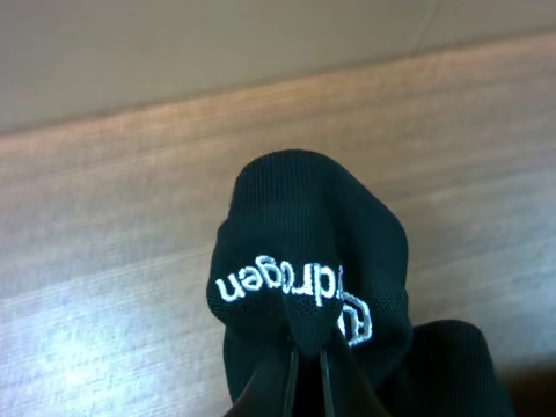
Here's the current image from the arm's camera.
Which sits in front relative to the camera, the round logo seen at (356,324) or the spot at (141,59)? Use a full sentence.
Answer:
Between the spot at (141,59) and the round logo seen at (356,324), the nearer to the camera turns out to be the round logo seen at (356,324).
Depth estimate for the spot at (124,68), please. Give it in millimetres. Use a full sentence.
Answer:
The camera sees the spot at (124,68) at a depth of 213 millimetres.
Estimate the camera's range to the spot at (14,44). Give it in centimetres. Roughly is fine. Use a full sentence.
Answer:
The z-distance from the camera to the spot at (14,44) is 18 centimetres.
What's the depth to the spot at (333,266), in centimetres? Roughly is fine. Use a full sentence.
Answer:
The depth of the spot at (333,266) is 9 centimetres.
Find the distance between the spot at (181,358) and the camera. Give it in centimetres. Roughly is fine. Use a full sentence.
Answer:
The spot at (181,358) appears at a camera distance of 21 centimetres.
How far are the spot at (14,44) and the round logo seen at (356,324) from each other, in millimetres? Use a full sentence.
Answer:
The straight-line distance between the spot at (14,44) and the round logo seen at (356,324) is 197 millimetres.
